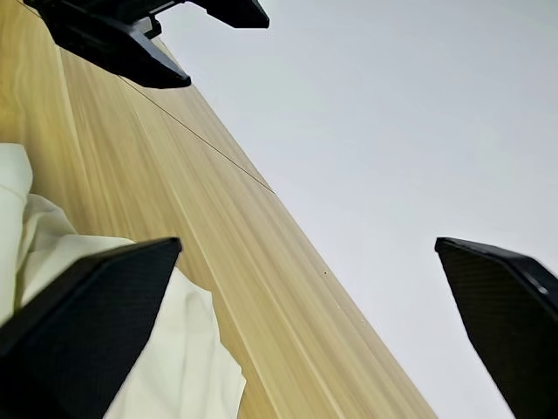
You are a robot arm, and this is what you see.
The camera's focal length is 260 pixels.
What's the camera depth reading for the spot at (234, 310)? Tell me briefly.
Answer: Somewhere near 31.5 centimeters.
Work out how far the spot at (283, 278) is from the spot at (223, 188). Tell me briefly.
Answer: Straight line: 21.3 centimeters.
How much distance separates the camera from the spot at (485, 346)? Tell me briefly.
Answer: 7.2 centimeters.
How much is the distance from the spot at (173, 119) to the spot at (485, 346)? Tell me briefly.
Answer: Just about 61.5 centimeters.
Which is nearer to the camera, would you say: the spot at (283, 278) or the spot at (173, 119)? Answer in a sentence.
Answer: I'd say the spot at (283, 278).
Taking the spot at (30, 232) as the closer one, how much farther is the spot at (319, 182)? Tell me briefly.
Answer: Something like 53.2 centimeters.
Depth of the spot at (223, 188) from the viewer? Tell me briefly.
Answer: 52.7 centimeters, roughly.
